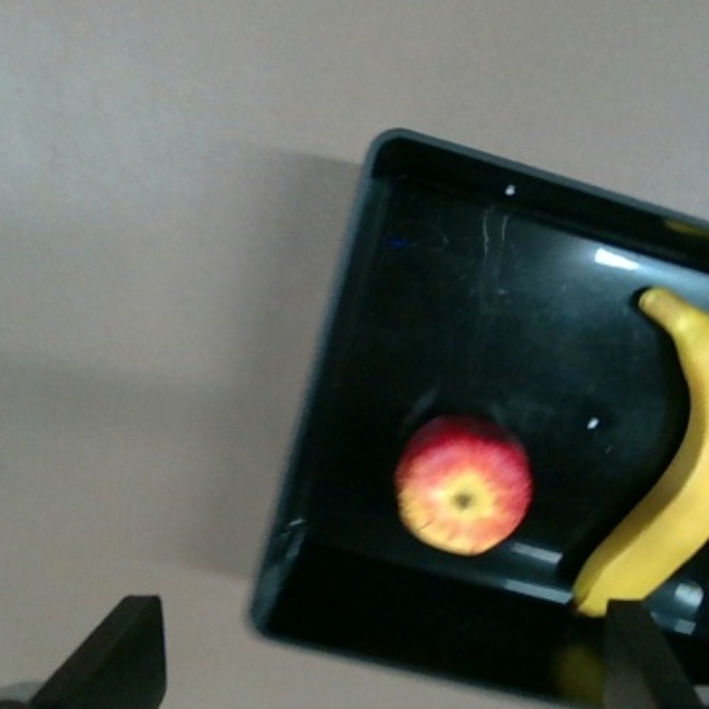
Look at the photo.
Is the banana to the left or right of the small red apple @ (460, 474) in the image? Right.
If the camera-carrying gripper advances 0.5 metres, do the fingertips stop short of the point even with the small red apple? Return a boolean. False
